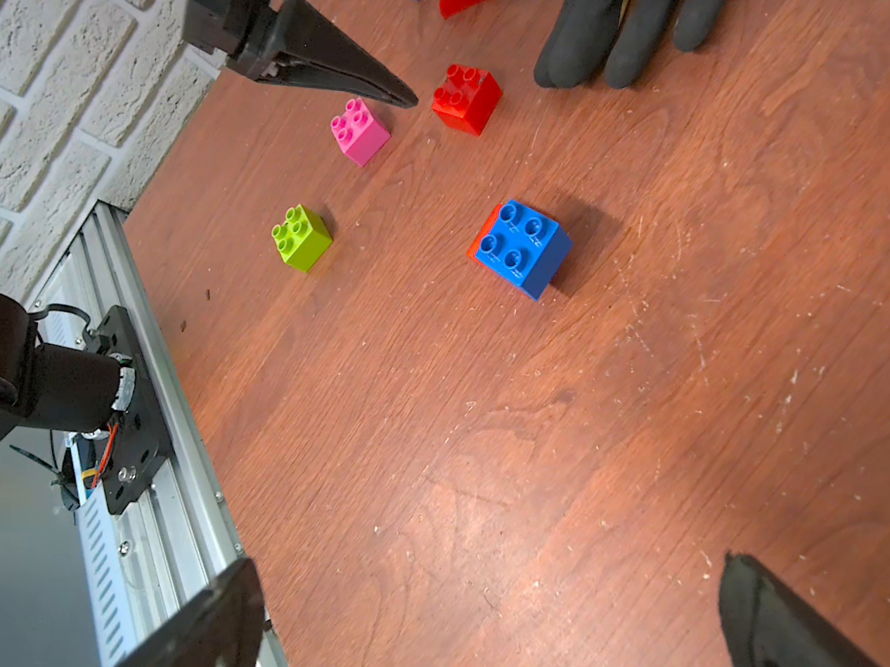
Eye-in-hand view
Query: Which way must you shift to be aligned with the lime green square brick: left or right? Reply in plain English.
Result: The answer is left.
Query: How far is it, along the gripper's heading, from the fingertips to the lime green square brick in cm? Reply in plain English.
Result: The lime green square brick is 25.4 centimeters ahead.
